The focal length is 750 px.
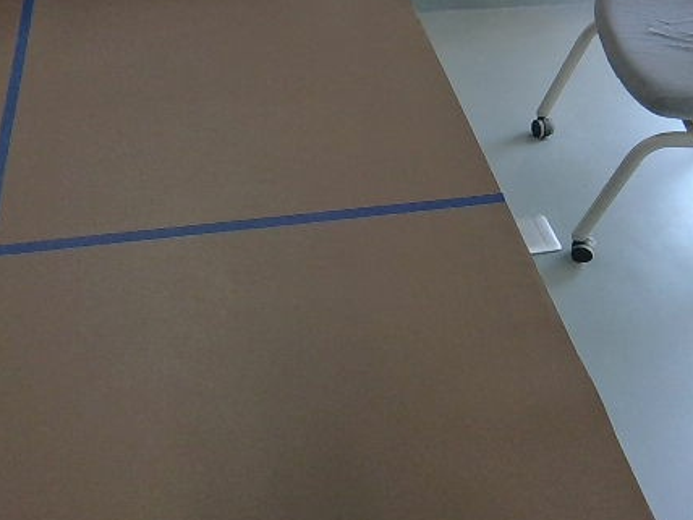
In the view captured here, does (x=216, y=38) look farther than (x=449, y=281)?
Yes

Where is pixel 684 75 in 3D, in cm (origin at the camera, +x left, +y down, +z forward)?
(-67.4, -36.9, 146.8)

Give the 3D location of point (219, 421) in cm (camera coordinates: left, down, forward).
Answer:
(7.9, 10.0, 47.0)

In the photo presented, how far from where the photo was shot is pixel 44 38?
725mm

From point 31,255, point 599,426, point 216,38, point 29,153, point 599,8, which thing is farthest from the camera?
point 599,8

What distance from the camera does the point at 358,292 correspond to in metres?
0.540

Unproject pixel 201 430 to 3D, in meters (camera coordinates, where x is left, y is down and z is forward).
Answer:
(0.089, 0.105, 0.466)

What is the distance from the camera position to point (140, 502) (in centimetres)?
43.5

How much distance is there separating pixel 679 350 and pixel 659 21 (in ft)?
2.334

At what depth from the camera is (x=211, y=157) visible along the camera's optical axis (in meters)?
0.626

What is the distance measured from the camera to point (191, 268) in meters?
0.548

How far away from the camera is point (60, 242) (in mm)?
558

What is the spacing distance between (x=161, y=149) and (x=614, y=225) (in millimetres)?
1438

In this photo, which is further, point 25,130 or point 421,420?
point 25,130

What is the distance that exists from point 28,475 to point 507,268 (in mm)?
348

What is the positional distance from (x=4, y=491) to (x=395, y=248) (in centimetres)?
30.3

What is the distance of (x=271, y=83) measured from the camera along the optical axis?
695 mm

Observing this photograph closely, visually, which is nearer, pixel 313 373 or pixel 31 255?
pixel 313 373

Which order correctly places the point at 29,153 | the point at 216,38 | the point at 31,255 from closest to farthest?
1. the point at 31,255
2. the point at 29,153
3. the point at 216,38

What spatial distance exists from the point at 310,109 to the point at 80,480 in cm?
37.1

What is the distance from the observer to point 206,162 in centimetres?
62.1

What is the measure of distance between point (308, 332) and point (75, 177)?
0.241 metres

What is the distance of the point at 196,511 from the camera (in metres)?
0.433
